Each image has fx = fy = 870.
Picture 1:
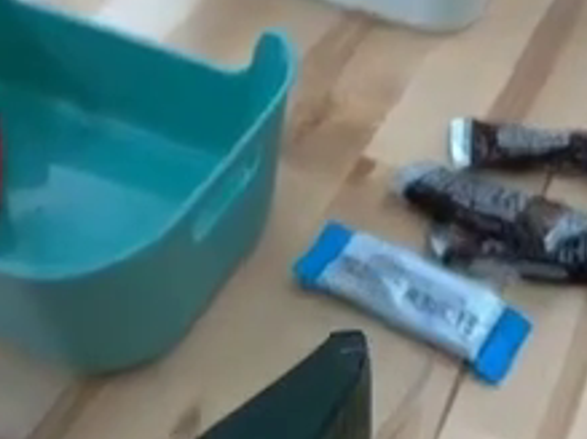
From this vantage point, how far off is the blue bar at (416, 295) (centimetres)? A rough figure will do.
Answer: 34
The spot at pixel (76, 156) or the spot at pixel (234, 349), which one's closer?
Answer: spot at pixel (234, 349)
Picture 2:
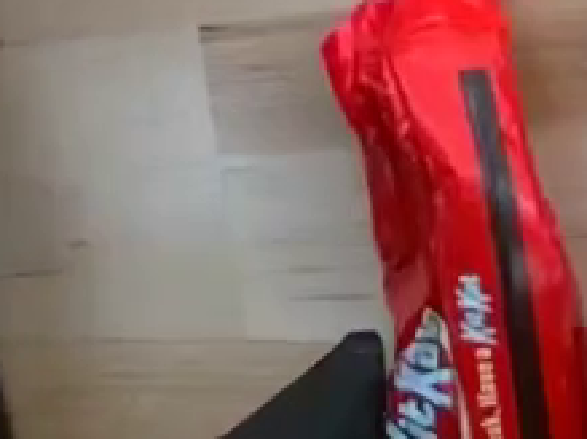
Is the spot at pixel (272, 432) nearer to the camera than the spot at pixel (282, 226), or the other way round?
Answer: spot at pixel (272, 432)
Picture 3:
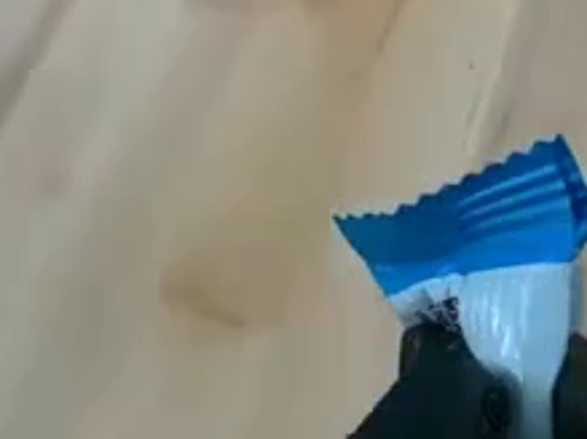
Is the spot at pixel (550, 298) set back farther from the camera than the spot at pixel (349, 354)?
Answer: nope
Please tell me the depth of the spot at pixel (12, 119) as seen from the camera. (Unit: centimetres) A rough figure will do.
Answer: 34
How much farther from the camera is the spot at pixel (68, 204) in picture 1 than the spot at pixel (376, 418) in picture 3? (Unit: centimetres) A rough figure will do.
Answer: 31
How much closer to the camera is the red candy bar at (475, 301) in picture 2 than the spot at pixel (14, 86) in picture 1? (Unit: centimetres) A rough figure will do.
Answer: 35
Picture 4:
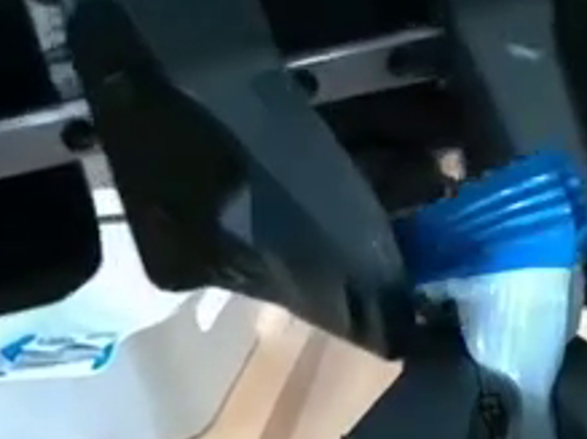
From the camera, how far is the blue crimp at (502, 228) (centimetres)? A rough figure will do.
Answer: 9
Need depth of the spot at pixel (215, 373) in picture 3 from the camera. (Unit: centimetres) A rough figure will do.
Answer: 28
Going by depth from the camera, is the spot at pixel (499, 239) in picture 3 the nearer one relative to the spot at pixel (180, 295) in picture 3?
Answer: yep
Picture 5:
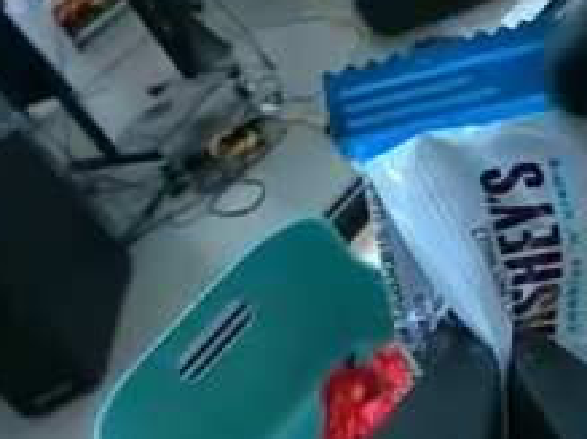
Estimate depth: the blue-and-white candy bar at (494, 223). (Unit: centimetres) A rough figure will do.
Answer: 10
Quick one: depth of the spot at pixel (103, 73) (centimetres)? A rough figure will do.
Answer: 481
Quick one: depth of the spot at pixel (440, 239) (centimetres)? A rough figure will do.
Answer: 10
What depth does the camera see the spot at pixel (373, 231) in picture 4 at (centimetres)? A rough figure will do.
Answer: 10
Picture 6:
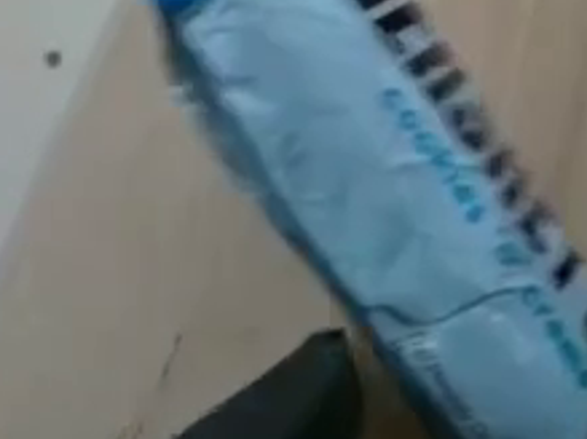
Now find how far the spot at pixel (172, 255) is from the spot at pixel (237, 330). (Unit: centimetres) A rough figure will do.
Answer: 1
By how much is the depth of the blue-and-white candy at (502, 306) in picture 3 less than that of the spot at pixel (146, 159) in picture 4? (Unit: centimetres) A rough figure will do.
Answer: 6
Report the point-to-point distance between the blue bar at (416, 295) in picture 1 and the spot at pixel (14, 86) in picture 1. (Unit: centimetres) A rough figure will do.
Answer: 22
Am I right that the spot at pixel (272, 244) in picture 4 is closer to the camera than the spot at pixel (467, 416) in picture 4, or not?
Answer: nope
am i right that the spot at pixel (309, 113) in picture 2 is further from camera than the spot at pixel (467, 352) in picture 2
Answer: yep
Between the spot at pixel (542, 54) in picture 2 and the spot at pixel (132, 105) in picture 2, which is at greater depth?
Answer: spot at pixel (132, 105) in picture 2
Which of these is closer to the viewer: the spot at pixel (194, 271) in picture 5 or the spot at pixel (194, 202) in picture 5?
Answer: spot at pixel (194, 271) in picture 5
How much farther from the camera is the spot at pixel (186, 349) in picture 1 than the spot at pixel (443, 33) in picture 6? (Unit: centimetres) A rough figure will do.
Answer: 24
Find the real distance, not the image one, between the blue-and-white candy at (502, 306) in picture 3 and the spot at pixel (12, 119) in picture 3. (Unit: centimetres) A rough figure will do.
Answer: 29
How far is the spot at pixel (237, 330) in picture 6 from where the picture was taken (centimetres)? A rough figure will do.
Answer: 10
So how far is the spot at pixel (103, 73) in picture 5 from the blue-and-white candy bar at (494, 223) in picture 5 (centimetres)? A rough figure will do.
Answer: 487
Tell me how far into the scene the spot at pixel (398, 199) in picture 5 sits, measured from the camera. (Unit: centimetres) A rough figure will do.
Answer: 10
